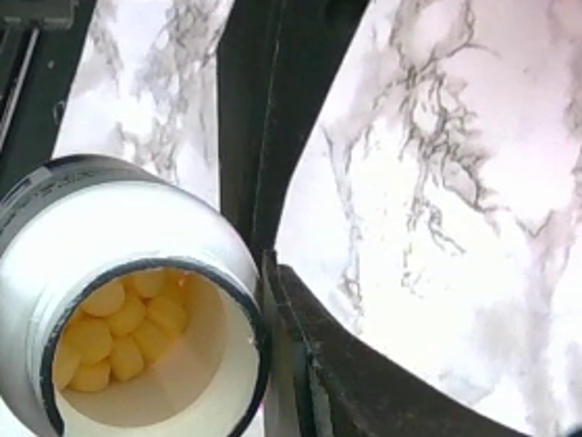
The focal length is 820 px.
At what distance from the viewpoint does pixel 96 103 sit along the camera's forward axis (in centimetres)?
44.0

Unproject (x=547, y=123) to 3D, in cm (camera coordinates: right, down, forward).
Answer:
(13.1, -5.0, 44.5)

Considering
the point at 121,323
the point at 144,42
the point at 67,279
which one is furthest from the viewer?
the point at 144,42

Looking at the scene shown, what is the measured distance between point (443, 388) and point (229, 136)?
9.45 inches

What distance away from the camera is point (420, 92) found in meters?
0.449

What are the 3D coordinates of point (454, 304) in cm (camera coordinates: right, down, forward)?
(7.7, 4.1, 41.2)

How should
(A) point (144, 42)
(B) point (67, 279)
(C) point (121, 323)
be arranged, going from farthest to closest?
1. (A) point (144, 42)
2. (C) point (121, 323)
3. (B) point (67, 279)

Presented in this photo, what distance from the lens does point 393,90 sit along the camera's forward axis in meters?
0.449

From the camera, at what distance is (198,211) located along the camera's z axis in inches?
5.63

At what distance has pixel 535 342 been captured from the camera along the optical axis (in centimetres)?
40.7

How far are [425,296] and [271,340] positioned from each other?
28.9cm

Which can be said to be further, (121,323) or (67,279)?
(121,323)

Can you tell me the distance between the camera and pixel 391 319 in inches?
16.05

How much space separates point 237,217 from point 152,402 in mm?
56

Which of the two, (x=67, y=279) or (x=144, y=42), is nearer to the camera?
(x=67, y=279)

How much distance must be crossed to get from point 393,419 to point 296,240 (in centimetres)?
33.6

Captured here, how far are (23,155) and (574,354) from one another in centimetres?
29.3

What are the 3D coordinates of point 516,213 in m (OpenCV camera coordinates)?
(0.111, -0.003, 0.428)

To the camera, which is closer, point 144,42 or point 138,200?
point 138,200

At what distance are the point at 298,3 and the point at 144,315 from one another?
0.212 ft

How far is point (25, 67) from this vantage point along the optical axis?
1.462 ft

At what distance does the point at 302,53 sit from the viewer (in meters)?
0.159

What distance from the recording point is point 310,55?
0.523 feet
